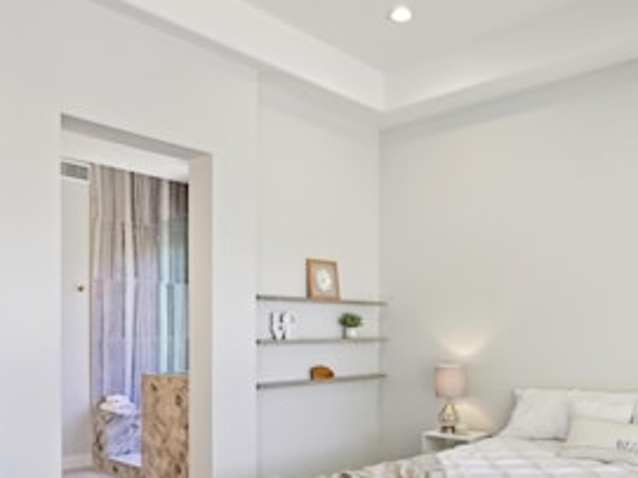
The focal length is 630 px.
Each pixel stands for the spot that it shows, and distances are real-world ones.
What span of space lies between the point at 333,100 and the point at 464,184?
1.13m

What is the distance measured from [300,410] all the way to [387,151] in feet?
7.22

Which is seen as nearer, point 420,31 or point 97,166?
point 420,31

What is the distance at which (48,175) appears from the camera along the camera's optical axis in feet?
10.9

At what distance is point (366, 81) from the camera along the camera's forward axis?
4783 mm

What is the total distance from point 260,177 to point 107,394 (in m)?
3.13

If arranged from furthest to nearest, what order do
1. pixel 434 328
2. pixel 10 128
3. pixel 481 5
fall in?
pixel 434 328 > pixel 481 5 > pixel 10 128

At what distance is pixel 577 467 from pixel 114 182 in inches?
204

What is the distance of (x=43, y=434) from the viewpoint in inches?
123

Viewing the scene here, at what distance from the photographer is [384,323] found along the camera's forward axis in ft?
16.6

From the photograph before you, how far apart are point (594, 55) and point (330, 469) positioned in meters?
3.31

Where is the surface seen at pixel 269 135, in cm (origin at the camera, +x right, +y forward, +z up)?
(-31, 456, 67)

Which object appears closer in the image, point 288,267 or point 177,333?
point 288,267

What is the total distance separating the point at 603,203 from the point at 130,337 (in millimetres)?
4612

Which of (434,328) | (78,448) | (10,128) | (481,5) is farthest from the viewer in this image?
(78,448)

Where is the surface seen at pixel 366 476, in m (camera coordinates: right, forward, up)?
(0.21, 2.58, -1.03)

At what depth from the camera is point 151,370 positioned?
6494 mm

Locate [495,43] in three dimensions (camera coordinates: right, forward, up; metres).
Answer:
(1.17, 4.26, 1.23)

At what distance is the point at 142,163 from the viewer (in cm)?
617

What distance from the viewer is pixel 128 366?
637 centimetres

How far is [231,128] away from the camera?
4.18 metres

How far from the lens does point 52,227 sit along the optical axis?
10.8 ft
